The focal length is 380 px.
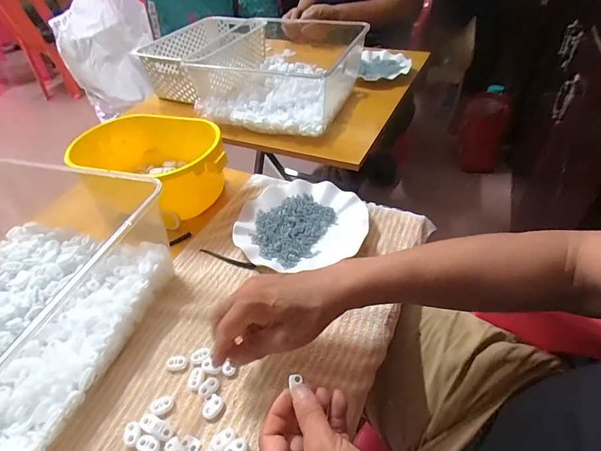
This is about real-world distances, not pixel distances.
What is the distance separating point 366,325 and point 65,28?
1.588 meters

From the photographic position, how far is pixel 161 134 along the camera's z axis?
659 millimetres

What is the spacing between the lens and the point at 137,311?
1.408 feet

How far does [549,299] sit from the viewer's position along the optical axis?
14.14 inches

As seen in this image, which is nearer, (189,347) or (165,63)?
(189,347)

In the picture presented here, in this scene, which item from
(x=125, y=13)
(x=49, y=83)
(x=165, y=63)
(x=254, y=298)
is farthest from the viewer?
(x=49, y=83)

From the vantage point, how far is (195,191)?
544 mm

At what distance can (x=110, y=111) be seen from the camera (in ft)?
5.484

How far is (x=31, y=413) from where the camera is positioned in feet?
1.178

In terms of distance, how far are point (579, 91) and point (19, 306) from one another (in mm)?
891

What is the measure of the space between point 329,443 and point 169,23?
151.8 cm

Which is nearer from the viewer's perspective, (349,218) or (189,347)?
(189,347)

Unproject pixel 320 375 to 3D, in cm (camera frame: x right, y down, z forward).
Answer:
(2.1, 15.5, 38.8)

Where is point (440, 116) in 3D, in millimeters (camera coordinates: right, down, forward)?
(547, -426, 1470)

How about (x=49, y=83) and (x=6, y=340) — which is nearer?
(x=6, y=340)

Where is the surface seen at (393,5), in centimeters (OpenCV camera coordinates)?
(29.4, -69.9, 119.3)

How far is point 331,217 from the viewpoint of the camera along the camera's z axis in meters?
0.554

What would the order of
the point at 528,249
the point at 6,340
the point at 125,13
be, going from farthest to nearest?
the point at 125,13 → the point at 6,340 → the point at 528,249

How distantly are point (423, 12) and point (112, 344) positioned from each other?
1400 mm

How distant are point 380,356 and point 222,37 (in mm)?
948

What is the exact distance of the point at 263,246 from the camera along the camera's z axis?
1.683 ft

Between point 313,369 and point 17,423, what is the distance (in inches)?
11.27

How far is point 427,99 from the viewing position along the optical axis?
4.702 feet
